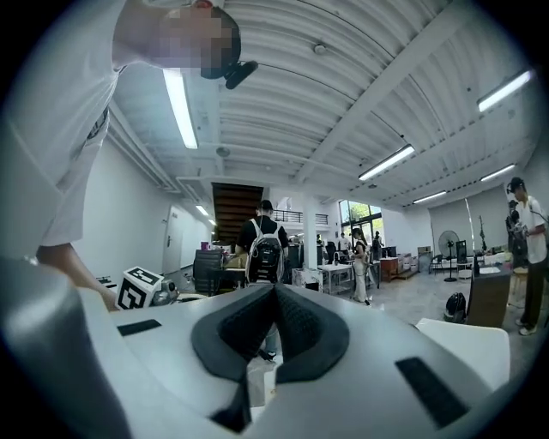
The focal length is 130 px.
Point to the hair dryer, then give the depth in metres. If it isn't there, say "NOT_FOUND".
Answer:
NOT_FOUND
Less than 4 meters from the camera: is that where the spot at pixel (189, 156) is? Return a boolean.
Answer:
true
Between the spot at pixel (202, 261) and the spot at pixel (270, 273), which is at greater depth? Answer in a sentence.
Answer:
I'd go with the spot at pixel (202, 261).
